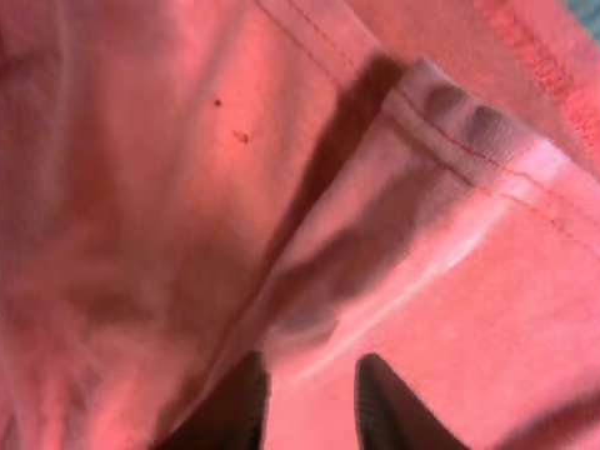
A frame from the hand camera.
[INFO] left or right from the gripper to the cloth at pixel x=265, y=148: Left.
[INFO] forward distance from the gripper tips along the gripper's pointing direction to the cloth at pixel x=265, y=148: 3.9 centimetres.
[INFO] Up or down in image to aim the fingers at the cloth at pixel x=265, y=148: Up.
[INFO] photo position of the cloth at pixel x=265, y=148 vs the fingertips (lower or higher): Higher.
